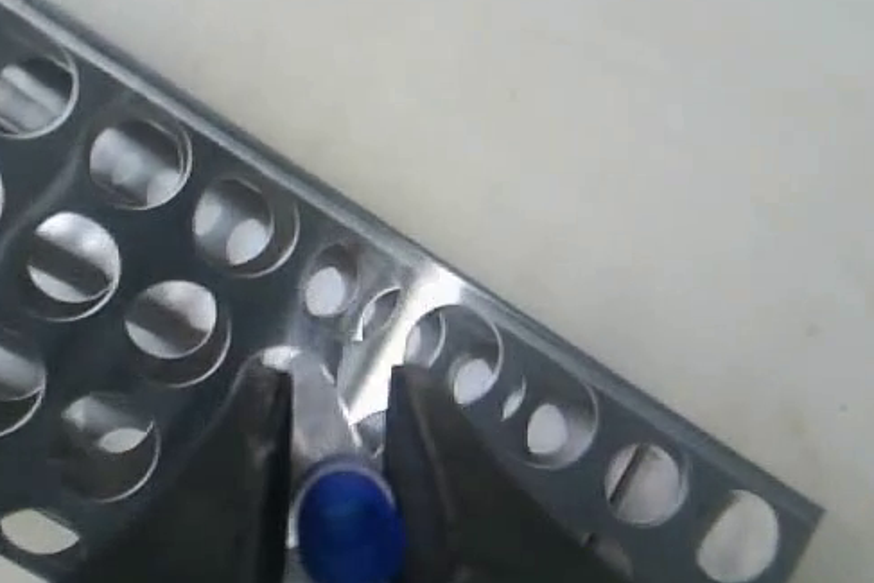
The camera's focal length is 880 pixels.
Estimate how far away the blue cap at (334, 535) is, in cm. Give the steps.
Real size ≈ 1.1 cm
Endpoints: (299, 548), (397, 512)
Apparent size = √((397 − 299)² + (548 − 512)²) = 104 px
Depth = focal length × real size ÷ apparent size = 880 × 1.1 ÷ 104 = 9.3 cm
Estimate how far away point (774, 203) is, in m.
0.299
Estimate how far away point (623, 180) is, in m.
0.288
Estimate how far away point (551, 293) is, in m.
0.282
